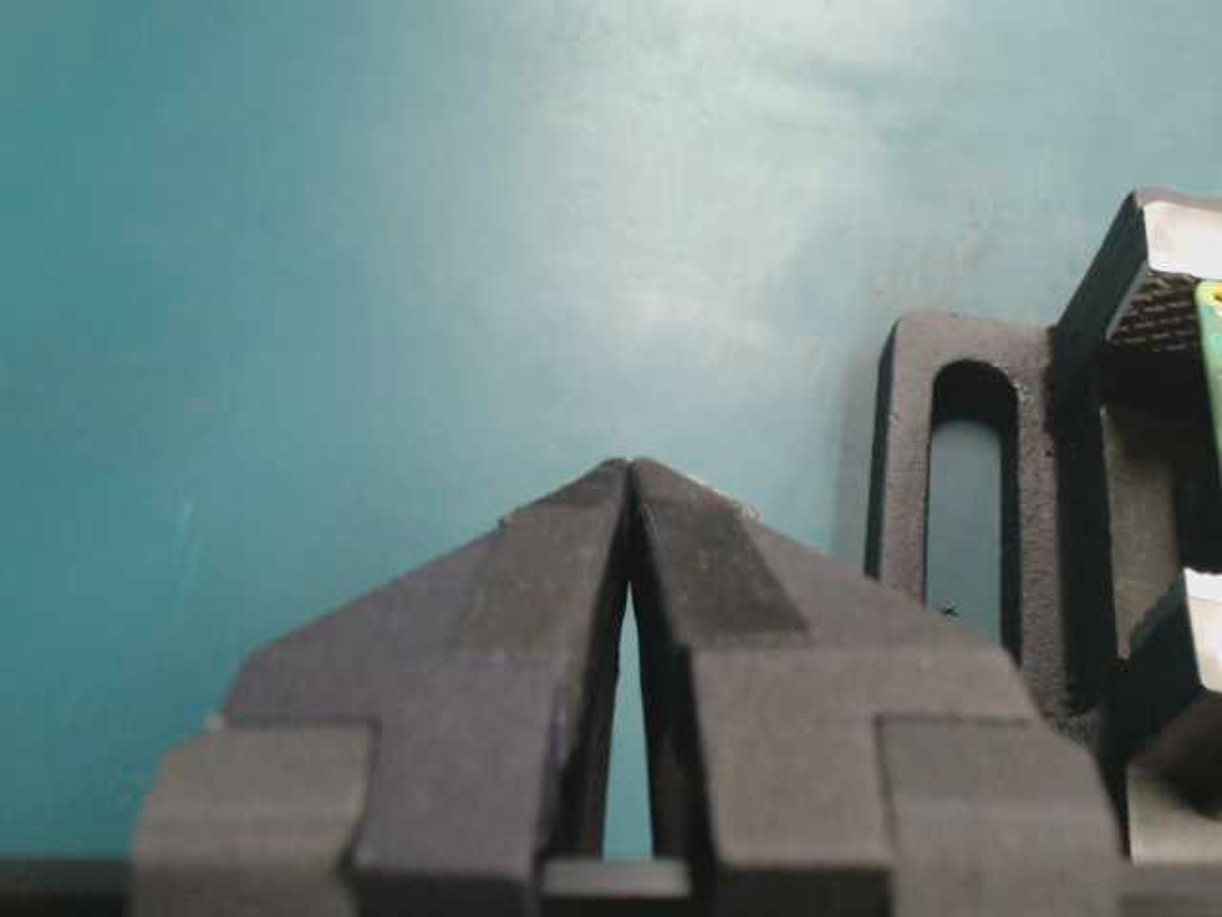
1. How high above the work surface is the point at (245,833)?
Its height is 137 mm.
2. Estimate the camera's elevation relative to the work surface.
The camera is at 194 mm.
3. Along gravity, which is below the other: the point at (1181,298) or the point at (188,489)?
The point at (188,489) is lower.
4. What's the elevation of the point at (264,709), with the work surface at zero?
It's 132 mm up.
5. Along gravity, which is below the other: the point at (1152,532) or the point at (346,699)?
It's the point at (1152,532).
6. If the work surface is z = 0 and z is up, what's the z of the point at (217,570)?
It's 0 mm up.
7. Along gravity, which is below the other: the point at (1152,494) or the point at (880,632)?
It's the point at (1152,494).
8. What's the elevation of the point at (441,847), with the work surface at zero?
It's 138 mm up.
